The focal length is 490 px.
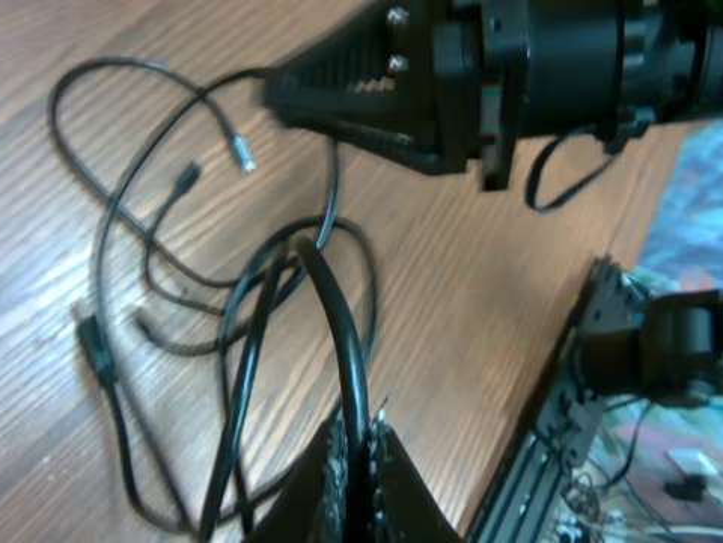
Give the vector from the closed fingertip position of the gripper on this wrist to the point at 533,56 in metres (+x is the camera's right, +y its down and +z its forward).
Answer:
(0.058, -0.105, 0.066)

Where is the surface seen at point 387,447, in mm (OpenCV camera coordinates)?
(4, 28, 79)

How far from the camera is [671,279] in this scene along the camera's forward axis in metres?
1.08

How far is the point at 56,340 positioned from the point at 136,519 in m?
0.12

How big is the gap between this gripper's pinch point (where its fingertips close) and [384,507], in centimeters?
3.4

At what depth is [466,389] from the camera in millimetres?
449

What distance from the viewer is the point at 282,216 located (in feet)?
1.32

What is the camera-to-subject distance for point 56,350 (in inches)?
11.97

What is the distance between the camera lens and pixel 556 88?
16.5 cm

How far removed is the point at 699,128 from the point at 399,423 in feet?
2.64

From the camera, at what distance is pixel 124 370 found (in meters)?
0.32

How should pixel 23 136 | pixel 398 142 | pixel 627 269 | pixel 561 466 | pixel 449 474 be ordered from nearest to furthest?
pixel 398 142, pixel 23 136, pixel 449 474, pixel 561 466, pixel 627 269

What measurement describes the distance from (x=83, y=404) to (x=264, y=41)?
0.33 metres

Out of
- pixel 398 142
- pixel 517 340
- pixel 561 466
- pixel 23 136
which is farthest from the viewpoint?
pixel 517 340

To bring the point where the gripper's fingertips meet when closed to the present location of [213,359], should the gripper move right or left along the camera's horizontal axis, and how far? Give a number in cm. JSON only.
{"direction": "left", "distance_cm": 10.5}

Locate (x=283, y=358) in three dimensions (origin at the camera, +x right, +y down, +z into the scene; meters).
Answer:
(-0.059, 0.066, 0.374)

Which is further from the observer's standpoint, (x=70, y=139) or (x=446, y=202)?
(x=446, y=202)

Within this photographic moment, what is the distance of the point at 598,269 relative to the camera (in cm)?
56.8

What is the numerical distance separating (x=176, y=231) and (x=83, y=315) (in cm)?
8.5

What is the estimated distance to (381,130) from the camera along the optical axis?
0.611 ft

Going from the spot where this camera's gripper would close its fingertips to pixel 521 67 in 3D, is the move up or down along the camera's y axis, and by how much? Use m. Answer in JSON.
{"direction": "up", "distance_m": 0.095}

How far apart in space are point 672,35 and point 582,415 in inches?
15.52

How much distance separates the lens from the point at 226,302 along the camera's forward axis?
0.36m

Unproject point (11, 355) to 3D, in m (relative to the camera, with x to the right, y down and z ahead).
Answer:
(-0.211, 0.050, 0.292)

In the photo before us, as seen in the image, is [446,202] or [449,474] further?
[446,202]

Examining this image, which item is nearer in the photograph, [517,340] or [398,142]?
[398,142]

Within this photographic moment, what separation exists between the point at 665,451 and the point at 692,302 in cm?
138.9
